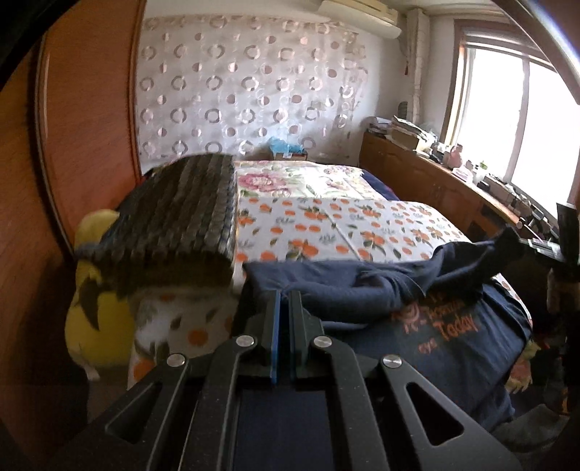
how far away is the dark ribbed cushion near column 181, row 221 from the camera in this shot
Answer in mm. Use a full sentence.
Measured from the camera, the dark ribbed cushion near column 181, row 221 is 220 mm away.
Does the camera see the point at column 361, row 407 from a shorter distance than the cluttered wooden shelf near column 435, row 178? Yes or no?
yes
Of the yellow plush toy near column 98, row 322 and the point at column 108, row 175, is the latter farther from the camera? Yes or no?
yes
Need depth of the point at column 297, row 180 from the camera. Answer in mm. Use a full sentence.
The point at column 297, row 180 sits 1200 mm from the camera.
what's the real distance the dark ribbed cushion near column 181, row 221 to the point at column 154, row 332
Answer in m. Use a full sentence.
Between the dark ribbed cushion near column 181, row 221 and the point at column 154, row 332, the distance is 0.118 m.
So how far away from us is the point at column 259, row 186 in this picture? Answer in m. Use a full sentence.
The point at column 259, row 186 sits 1.086 m from the camera.
